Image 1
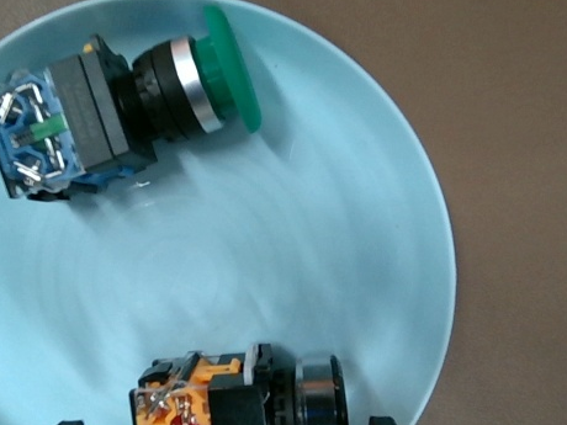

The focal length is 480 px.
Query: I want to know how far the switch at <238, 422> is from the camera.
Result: 0.137 metres
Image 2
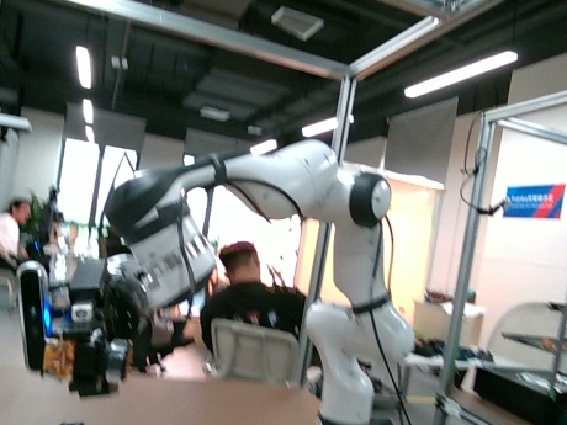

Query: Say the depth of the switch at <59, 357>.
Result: 0.509 metres
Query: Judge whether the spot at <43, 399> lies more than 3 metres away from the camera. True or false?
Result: false
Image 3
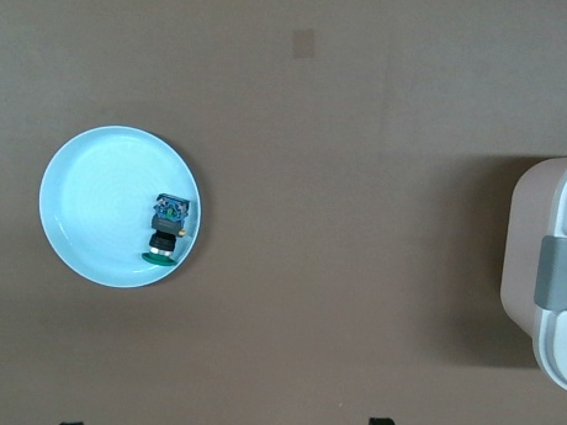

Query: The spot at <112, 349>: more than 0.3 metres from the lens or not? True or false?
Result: true
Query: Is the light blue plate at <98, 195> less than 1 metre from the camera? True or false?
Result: true
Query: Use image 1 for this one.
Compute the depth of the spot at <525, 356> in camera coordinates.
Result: 0.169 metres
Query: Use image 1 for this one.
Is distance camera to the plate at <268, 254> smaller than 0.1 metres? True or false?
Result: false
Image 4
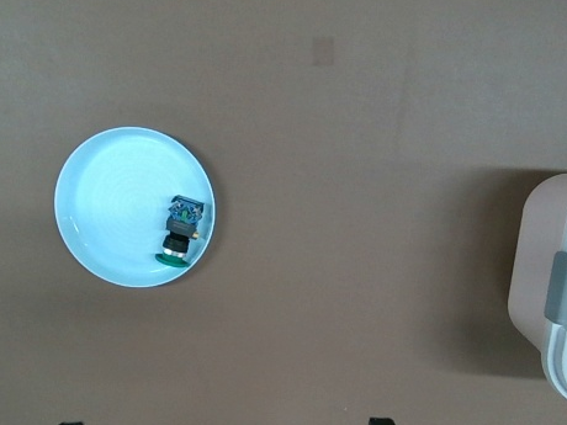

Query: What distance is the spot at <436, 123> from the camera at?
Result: 0.548 metres
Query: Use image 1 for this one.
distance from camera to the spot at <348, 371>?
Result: 0.165 metres
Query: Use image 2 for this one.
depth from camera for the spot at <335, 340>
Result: 1.055 metres
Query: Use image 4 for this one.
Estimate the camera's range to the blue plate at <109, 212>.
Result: 0.551 metres
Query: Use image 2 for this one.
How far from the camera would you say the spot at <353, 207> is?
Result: 0.891 metres
